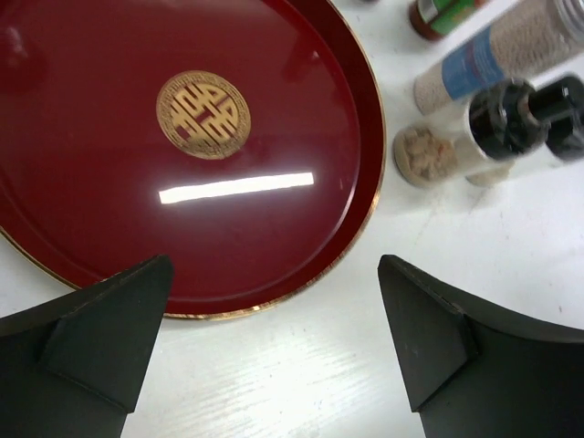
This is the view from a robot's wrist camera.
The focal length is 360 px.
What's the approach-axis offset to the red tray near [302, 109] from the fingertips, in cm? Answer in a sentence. The fingertips would come level with the red tray near [302, 109] after a forward move of 18.8 cm.
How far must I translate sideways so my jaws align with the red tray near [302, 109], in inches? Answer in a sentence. Laterally, the red tray near [302, 109] lies away from the gripper tips by 0.8 in right.
